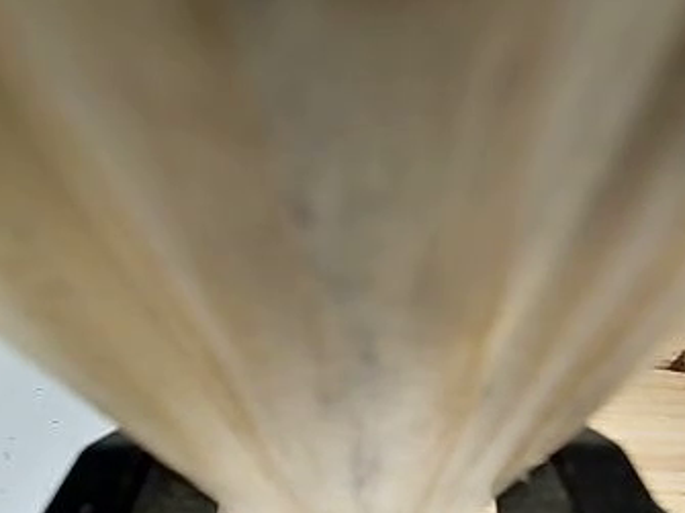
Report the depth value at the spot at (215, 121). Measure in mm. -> The spot at (215, 121) sits about 50 mm away.
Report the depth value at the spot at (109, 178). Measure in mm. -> The spot at (109, 178) sits about 53 mm away.
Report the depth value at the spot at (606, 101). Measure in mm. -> The spot at (606, 101) sits about 49 mm away.
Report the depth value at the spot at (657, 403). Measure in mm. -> The spot at (657, 403) sits about 175 mm away.
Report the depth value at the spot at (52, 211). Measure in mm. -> The spot at (52, 211) sits about 55 mm away.
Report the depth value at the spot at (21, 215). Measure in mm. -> The spot at (21, 215) sits about 55 mm away.
